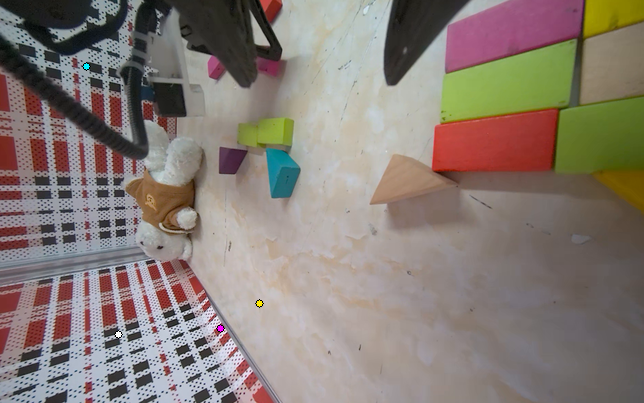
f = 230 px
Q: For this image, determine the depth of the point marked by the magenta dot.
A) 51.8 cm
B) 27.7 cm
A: A
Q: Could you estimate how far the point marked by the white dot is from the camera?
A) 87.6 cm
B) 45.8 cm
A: B
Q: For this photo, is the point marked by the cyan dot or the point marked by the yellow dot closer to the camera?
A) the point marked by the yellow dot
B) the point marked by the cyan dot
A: A
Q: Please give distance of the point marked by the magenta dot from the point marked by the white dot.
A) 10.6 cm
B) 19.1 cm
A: B
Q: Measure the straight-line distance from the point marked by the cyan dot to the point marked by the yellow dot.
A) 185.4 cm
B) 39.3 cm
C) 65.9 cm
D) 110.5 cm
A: C
